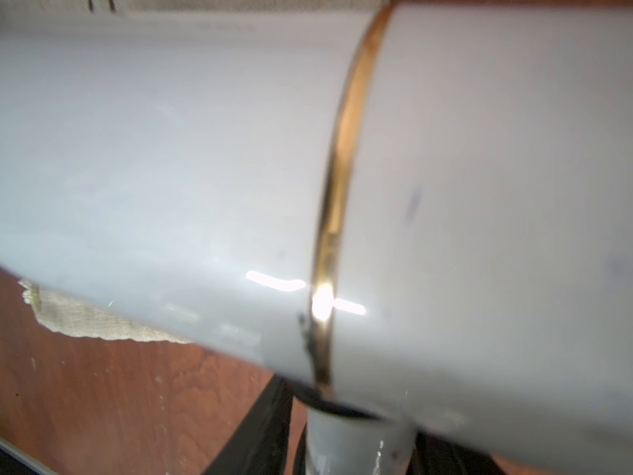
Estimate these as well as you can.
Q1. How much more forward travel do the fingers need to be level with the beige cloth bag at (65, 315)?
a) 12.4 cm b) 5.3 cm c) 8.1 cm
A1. b

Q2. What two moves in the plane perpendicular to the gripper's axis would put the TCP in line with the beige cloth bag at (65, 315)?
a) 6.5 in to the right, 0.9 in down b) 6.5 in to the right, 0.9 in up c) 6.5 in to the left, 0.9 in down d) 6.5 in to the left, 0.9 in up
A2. c

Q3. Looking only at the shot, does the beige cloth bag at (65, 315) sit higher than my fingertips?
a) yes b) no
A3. a

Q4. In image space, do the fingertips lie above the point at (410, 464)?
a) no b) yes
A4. b

